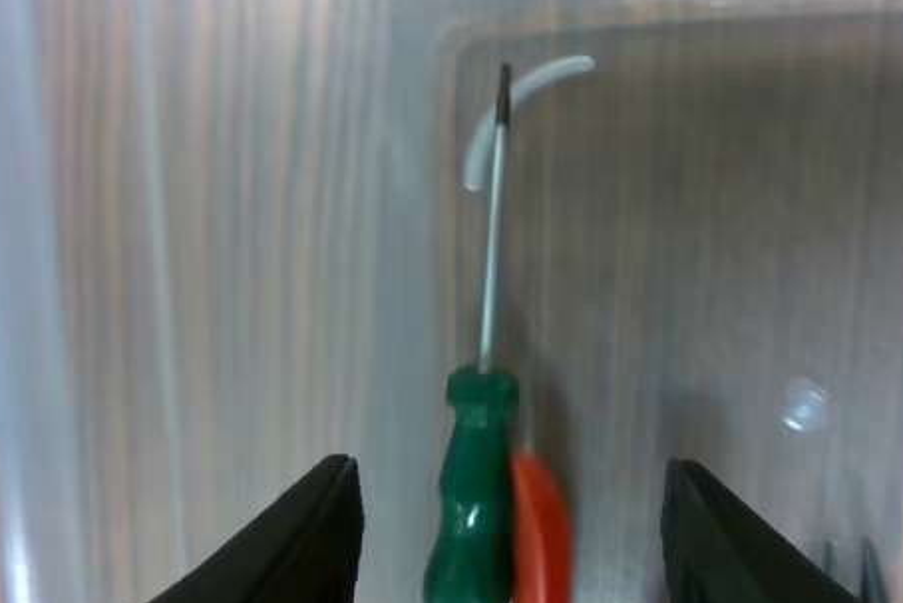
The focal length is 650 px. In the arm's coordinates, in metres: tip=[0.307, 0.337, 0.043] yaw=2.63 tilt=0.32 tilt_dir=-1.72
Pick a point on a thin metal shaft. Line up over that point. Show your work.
Thin metal shaft: at (494, 255)
Where the gripper would land: (541, 374)
Error right in the image ≈ -0.012 m
Error up in the image ≈ 0.027 m
Image right, in the arm's axes = (cos(yaw), sin(yaw)) = (cos(2.63), sin(2.63)) = (-0.872, 0.490)
Image up, in the arm's axes = (-sin(yaw), cos(yaw)) = (-0.490, -0.872)
Move = error right × image right + error up × image up = -0.012 × (-0.872, 0.490) + 0.027 × (-0.490, -0.872) = (-0.003, -0.029) m
Target = tip + move = (0.307, 0.337) + (-0.003, -0.029) = (0.304, 0.308) m
Length of the move = √((-0.003)² + (-0.029)²) = 0.029 m
Already lined up (within 0.02 m)? 0.029 ≥ 0.02, so no
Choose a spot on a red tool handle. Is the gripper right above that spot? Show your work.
Red tool handle: at (540, 544)
Where the gripper would land: (541, 374)
Error right in the image ≈ 0.002 m
Error up in the image ≈ -0.031 m
Image right, in the arm's axes = (cos(yaw), sin(yaw)) = (cos(2.63), sin(2.63)) = (-0.872, 0.490)
Image up, in the arm's axes = (-sin(yaw), cos(yaw)) = (-0.490, -0.872)
Move = error right × image right + error up × image up = 0.002 × (-0.872, 0.490) + (-0.031) × (-0.490, -0.872) = (0.013, 0.028) m
Target = tip + move = (0.307, 0.337) + (0.013, 0.028) = (0.320, 0.365) m
Length of the move = √(0.013² + 0.028²) = 0.031 m
Lined up (within 0.02 m)? 0.031 ≥ 0.02, so no
